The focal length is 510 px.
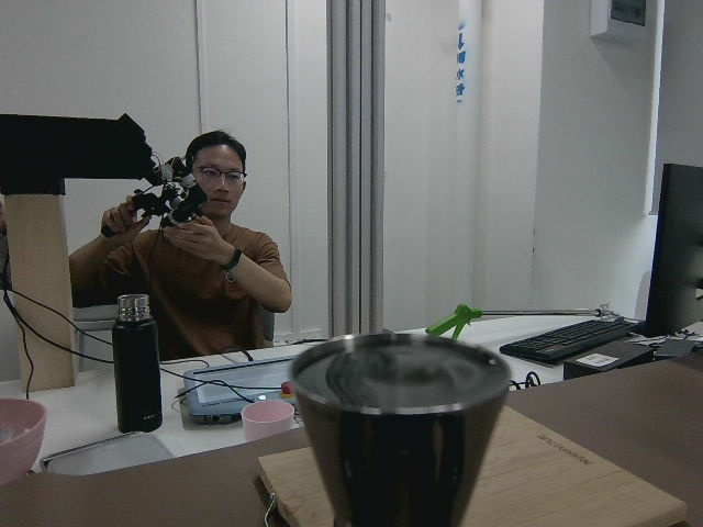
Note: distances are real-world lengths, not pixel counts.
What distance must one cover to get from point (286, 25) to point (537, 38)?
3.844 ft

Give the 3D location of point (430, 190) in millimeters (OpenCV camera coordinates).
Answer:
(445, -434, 2917)

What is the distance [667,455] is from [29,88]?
2.404 meters

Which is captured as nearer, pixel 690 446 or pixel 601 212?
pixel 690 446

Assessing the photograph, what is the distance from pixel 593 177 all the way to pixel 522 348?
1617mm

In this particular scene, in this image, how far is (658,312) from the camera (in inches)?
36.00

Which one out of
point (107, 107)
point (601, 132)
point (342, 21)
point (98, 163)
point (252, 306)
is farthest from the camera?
point (601, 132)

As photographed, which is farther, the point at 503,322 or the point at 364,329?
the point at 503,322

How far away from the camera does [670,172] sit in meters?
0.865

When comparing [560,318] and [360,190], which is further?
[560,318]

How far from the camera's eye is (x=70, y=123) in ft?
3.243

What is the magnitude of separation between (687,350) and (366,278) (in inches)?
34.27

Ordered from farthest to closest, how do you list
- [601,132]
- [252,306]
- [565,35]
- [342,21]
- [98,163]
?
[601,132] > [565,35] > [252,306] > [98,163] > [342,21]

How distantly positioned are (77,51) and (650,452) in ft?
7.854

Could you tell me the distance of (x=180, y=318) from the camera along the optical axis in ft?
4.909

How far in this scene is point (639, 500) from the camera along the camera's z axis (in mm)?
456

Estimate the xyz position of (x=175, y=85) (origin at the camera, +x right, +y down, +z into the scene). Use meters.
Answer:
(-0.791, -0.811, 2.283)

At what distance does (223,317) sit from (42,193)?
65.8cm

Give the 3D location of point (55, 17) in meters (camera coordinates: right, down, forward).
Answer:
(-1.202, -1.012, 2.057)

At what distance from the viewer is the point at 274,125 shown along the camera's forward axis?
2486 mm

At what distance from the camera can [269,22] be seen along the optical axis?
2421 mm

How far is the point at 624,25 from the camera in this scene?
7.994 feet

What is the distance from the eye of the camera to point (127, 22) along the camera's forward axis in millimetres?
2170
